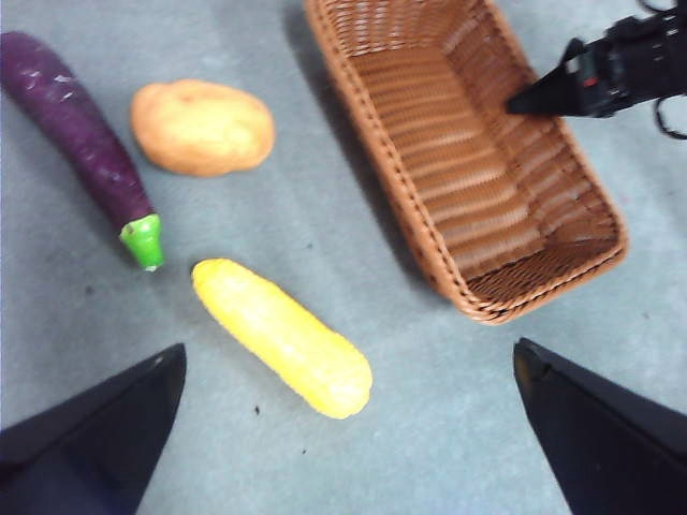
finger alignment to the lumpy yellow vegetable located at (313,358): left 1 inch and down 3 inches
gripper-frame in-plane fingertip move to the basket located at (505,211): right 6 inches, then down 2 inches
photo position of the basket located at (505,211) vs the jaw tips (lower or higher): higher
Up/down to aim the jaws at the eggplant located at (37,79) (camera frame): up
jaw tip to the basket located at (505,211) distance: 14 inches
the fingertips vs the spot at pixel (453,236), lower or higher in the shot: lower
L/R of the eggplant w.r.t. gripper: left
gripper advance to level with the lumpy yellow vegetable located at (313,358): 5 inches
